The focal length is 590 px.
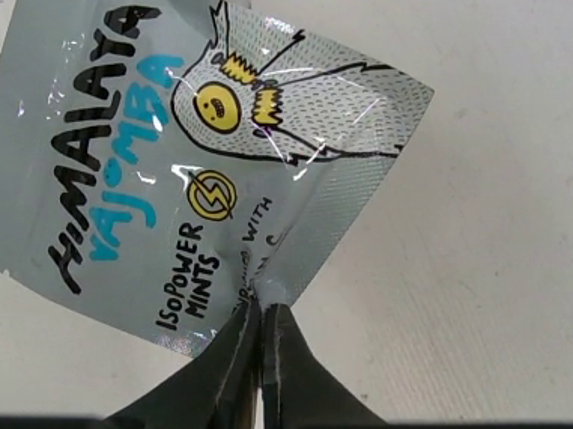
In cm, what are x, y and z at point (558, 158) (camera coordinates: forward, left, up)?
(29.2, -13.5, 2.7)

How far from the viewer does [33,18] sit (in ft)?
0.493

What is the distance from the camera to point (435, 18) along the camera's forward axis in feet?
1.038

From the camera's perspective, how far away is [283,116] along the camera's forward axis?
0.446ft

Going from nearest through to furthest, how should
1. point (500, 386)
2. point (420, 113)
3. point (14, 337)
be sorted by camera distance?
point (420, 113), point (500, 386), point (14, 337)

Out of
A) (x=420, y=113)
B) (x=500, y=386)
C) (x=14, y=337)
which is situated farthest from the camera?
(x=14, y=337)

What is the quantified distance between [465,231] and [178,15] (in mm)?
193

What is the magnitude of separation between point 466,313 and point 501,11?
16.0 cm

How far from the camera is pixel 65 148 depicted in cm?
15.1

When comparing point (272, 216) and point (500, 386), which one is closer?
point (272, 216)

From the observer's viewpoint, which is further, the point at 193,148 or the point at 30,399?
the point at 30,399

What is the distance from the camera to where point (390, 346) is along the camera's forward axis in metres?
0.278

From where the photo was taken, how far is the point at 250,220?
141 millimetres

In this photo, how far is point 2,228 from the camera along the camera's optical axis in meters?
0.158

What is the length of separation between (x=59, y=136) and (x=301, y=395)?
100 millimetres

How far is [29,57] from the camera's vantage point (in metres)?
0.151

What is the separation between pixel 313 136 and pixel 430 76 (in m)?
0.194

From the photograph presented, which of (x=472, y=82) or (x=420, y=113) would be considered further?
(x=472, y=82)

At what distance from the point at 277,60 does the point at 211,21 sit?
0.018 m

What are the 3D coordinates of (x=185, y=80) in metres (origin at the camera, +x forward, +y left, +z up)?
(0.139, 0.023, 0.031)

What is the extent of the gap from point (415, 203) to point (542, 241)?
0.207ft

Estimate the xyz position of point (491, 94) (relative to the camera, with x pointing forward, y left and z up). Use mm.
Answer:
(304, -104, 61)

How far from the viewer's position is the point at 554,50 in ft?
1.004
